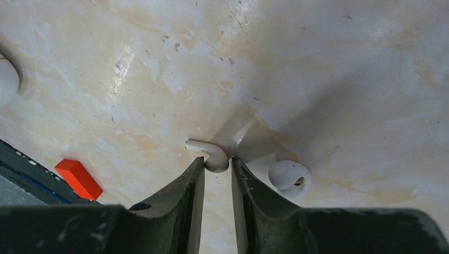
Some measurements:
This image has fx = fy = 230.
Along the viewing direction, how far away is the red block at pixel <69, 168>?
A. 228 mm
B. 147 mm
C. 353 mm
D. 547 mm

A. 228 mm

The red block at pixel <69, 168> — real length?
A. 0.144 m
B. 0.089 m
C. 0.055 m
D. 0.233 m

C. 0.055 m

